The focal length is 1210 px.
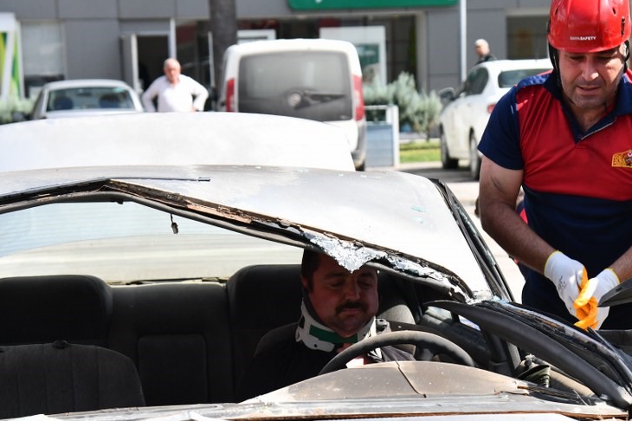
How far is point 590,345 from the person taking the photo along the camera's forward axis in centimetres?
299

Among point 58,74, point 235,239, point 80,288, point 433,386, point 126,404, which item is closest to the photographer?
point 433,386

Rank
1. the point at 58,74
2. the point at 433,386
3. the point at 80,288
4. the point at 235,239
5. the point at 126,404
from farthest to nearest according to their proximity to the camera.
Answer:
the point at 58,74 > the point at 235,239 > the point at 80,288 > the point at 126,404 > the point at 433,386

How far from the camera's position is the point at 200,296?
15.3 ft

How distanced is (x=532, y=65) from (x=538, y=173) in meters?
13.0

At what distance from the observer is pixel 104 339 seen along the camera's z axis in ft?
14.3

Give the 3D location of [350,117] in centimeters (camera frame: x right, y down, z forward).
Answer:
(47, -128, 1667)

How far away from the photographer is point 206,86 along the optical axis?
90.2 feet

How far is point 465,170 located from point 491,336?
15915mm

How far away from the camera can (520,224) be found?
4264 mm

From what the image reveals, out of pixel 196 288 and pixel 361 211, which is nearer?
pixel 361 211

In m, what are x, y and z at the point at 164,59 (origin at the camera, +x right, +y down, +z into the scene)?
(-3.40, -3.40, 27.50)

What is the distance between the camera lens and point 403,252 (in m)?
3.28

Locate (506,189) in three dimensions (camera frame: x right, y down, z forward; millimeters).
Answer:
(682, -76, 4339)

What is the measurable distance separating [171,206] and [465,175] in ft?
50.1

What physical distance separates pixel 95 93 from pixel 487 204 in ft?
54.1

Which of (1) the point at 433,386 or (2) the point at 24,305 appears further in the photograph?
(2) the point at 24,305

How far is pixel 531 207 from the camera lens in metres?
4.42

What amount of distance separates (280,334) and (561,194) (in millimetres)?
1115

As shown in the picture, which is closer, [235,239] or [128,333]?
[128,333]

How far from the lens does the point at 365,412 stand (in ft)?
9.14

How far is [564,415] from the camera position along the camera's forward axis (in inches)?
109

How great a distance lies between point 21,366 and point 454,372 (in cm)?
134
